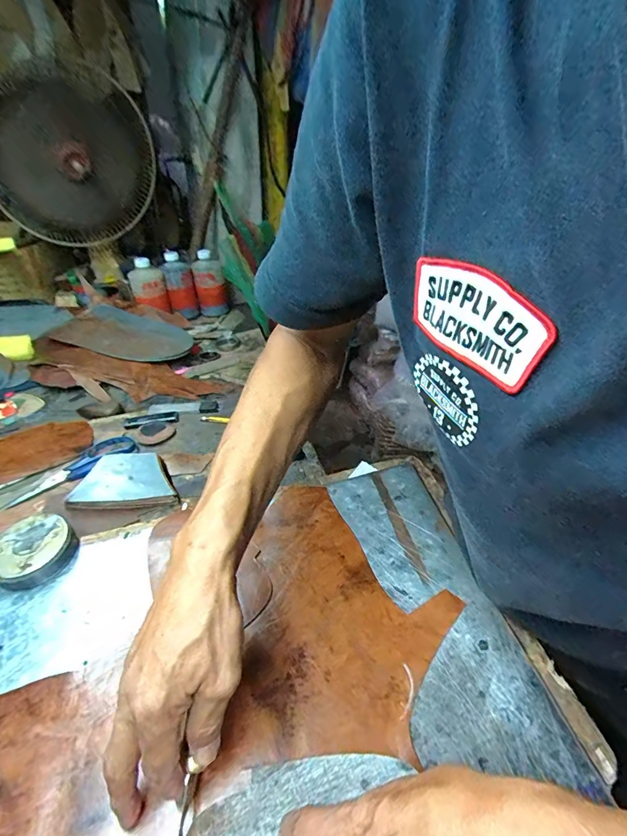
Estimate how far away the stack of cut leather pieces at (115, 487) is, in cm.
51.8
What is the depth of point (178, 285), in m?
0.95
